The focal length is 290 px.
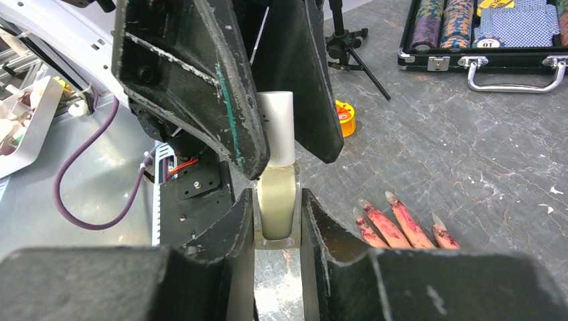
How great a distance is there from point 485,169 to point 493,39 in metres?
0.214

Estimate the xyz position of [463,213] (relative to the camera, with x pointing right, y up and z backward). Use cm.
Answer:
(20.2, -5.8, -32.1)

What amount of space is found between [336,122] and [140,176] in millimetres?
432

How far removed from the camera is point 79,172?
21.63 inches

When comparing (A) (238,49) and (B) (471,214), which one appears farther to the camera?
(B) (471,214)

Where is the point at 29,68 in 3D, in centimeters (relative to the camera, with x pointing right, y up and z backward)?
(-83.0, 30.5, -94.0)

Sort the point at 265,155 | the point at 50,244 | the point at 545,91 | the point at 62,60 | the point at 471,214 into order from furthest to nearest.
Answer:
1. the point at 62,60
2. the point at 50,244
3. the point at 545,91
4. the point at 471,214
5. the point at 265,155

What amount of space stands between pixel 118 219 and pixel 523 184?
0.517 meters

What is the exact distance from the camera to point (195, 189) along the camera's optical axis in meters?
0.437

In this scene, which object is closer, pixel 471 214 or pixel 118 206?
pixel 471 214

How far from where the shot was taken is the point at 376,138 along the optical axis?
1.347 feet

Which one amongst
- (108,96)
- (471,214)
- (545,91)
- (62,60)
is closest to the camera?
(471,214)

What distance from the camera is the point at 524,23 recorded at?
41.9 centimetres

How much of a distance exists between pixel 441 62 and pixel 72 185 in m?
0.663

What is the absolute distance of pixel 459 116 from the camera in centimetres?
39.4

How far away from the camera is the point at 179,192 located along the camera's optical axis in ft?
1.455

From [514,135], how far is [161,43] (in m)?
0.413

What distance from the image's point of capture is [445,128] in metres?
0.389

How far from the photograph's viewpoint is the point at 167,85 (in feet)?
0.426

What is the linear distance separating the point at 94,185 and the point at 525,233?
629mm

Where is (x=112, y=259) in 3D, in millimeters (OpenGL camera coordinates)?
(-20, -12, -34)

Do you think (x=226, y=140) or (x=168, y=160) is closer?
(x=226, y=140)

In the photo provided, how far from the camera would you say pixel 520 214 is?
305mm
